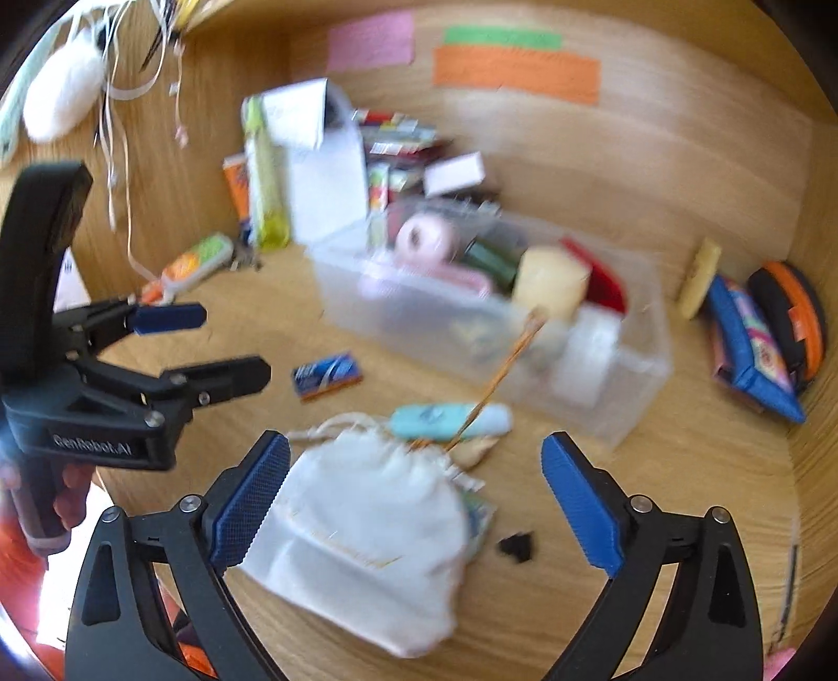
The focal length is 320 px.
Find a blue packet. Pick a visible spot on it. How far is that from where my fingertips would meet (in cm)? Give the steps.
Where the fingertips would meet: pixel (416, 437), depth ≈ 12.9 cm
Blue packet: pixel (328, 374), depth ≈ 22.7 cm
Ahead = object depth − fingertip depth = 22.7 − 12.9 = 9.8 cm
Right of the fingertips ≈ -6.3 cm
Down from the fingertips ≈ -1.8 cm
Straight-line distance = √(ahead² + right² + down²) = √(9.8² + (-6.3)² + (-1.8)²) = 11.8 cm
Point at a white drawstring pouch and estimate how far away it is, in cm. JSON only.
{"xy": [367, 540], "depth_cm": 11.3}
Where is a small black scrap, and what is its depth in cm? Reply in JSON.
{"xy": [516, 548], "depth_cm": 13.6}
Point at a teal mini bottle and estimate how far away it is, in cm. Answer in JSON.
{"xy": [445, 419], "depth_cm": 19.0}
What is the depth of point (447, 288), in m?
0.185
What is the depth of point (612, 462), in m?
0.175
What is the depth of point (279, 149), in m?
0.341
